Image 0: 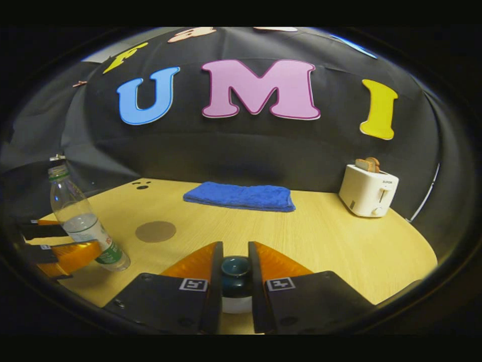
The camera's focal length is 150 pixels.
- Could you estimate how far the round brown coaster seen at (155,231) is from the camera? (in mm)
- 293 millimeters, roughly.
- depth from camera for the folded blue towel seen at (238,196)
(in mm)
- Around 474 millimeters.
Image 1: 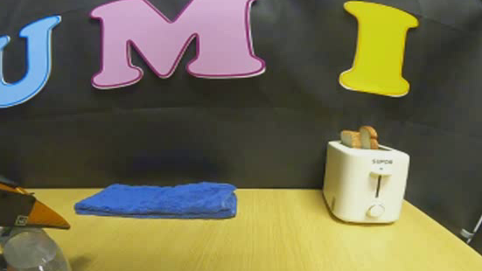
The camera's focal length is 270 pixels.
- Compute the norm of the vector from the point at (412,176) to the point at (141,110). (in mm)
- It's about 677 millimeters.
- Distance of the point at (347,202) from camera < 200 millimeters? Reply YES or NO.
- NO
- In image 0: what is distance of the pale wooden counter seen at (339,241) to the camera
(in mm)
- Estimated at 263 millimeters.
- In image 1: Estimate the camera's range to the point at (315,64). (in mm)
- I'd estimate 516 millimeters.
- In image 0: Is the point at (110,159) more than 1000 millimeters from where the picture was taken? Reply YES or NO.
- NO
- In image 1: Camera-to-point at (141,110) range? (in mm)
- 560 millimeters from the camera.
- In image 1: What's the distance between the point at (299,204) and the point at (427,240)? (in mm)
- Around 276 millimeters.
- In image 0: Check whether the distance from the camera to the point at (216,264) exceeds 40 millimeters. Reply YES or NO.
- YES
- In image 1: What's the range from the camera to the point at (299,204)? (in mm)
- About 512 millimeters.
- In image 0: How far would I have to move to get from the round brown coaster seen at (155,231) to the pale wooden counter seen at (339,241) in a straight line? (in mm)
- About 429 millimeters.
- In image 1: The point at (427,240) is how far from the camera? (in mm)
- It's roughly 342 millimeters from the lens.
